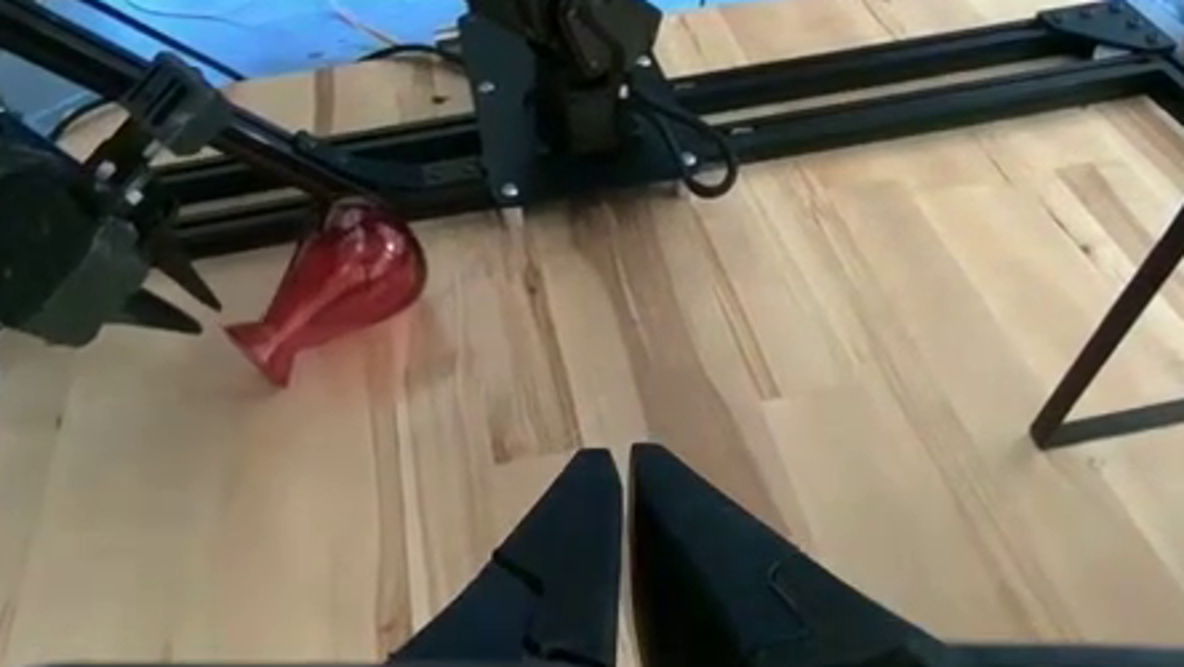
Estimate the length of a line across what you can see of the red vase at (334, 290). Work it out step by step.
Actual size: about 10.6 cm
Endpoints: (258, 368), (403, 222)
Size in the image = sqrt((403 - 258)^2 + (368 - 222)^2) = 206 px
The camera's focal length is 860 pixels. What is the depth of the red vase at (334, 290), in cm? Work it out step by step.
Distance = focal length * actual size / size in the image = 860 * 10.6 / 206 = 44.3 cm
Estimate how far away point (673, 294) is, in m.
0.474
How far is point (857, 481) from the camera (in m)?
0.391
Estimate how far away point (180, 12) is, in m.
2.291
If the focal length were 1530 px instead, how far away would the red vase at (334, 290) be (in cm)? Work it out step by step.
Distance = focal length * actual size / size in the image = 1530 * 10.6 / 206 = 78.7 cm
